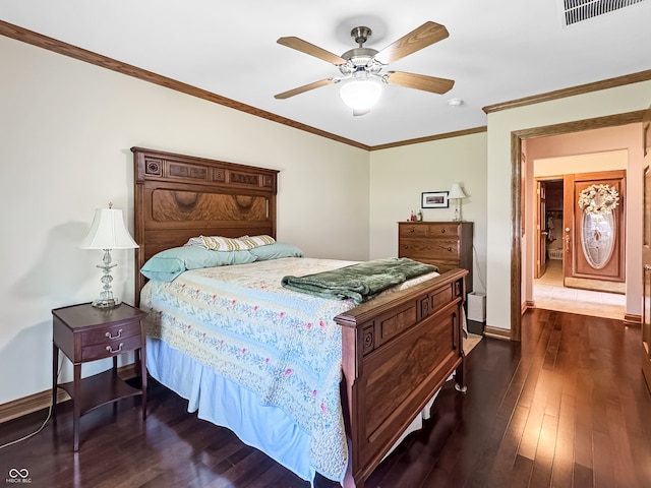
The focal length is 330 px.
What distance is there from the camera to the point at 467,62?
2.66 m

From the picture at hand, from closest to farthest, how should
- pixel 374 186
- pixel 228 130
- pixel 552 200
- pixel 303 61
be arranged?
pixel 303 61 → pixel 228 130 → pixel 374 186 → pixel 552 200

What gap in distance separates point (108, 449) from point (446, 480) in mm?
1828

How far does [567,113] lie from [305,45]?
2878 mm

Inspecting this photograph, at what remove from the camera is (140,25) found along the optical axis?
7.10 feet

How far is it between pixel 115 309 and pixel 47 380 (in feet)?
2.37

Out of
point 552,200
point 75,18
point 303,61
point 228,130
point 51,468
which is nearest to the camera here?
point 51,468

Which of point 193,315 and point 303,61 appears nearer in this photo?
point 193,315

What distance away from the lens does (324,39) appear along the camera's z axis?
7.61 ft

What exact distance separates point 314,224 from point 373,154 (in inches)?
73.5

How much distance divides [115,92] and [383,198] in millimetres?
3928

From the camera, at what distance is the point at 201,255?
2674mm

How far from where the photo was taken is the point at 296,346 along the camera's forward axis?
5.20 ft

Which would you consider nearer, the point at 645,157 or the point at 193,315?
the point at 193,315

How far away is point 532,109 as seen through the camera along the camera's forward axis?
344cm

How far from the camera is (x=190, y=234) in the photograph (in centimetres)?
309

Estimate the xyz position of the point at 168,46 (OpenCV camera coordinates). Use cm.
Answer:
(-114, -143, 241)

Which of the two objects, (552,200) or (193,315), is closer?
(193,315)

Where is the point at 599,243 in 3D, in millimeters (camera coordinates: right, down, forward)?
(5280, -10, 6406)

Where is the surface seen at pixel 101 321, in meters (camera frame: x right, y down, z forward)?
(-1.37, 0.48, 2.03)

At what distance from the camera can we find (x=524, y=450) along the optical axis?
1.84m

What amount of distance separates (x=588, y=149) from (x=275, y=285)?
4972mm

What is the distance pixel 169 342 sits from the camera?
242cm
